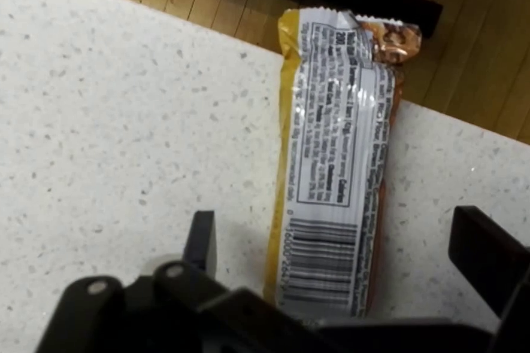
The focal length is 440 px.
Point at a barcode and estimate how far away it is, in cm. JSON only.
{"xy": [320, 250], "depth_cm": 16.2}
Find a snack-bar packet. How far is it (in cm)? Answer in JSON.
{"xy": [344, 48], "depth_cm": 16.5}
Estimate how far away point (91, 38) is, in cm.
18.3
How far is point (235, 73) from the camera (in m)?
0.183
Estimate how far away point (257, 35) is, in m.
1.022
